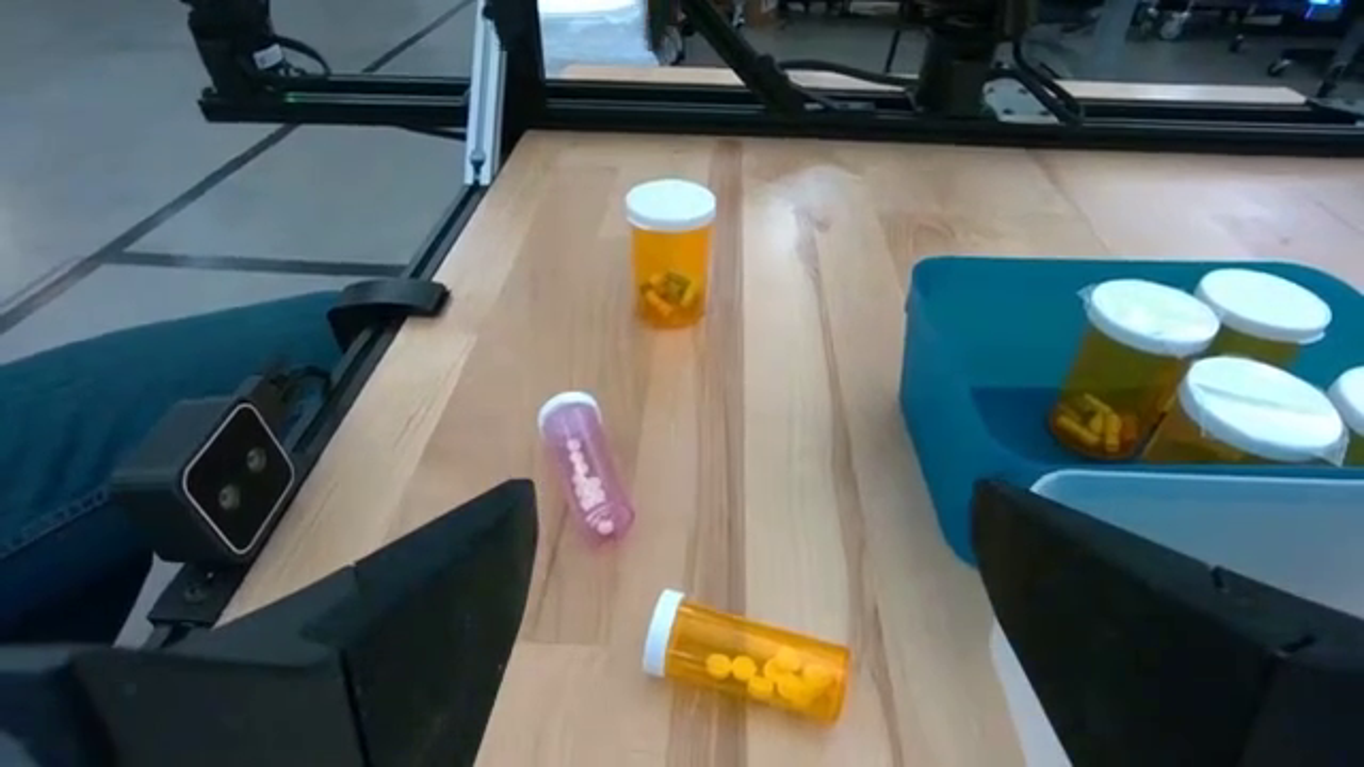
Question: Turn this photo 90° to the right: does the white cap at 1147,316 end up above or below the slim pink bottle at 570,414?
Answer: below

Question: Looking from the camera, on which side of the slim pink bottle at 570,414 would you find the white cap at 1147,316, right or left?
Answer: right

